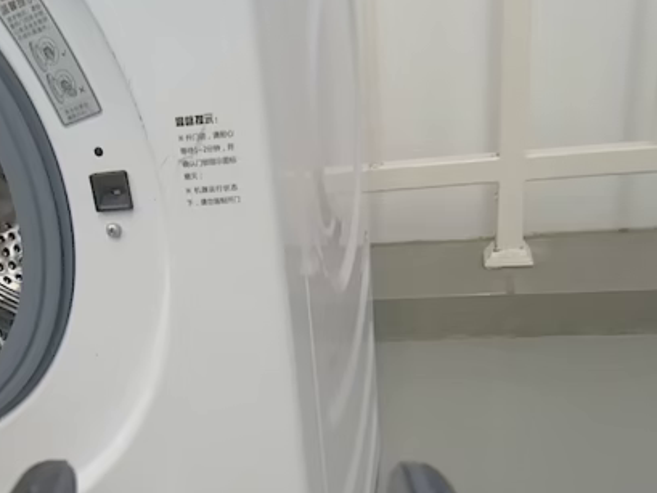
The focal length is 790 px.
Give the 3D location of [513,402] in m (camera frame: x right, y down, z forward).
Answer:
(0.223, 0.194, 0.996)

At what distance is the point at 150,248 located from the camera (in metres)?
0.416

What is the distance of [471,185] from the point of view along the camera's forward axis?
47.04 inches

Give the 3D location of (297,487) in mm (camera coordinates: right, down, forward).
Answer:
(-17, 137, 437)

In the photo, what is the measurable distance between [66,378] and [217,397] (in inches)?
4.09

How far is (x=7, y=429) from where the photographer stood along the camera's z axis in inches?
18.91

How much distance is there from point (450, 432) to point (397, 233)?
0.378m

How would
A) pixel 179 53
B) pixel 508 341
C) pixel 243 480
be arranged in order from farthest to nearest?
pixel 508 341
pixel 243 480
pixel 179 53

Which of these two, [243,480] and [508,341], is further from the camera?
[508,341]

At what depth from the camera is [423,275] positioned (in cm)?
115.9

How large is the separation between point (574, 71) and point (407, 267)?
0.332 m

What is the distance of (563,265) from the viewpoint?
1.170m

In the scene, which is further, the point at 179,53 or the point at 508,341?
the point at 508,341

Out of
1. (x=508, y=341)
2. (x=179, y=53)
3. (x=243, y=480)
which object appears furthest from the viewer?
(x=508, y=341)

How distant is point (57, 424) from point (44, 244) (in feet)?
0.412

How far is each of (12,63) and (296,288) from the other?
7.22 inches

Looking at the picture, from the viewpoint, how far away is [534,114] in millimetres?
1141

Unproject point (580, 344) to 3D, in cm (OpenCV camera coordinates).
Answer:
(33.6, 13.6, 112.1)

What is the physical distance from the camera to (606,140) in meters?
1.146

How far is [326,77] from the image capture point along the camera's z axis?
1.720 ft

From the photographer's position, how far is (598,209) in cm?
123.9

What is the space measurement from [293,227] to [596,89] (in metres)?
0.823
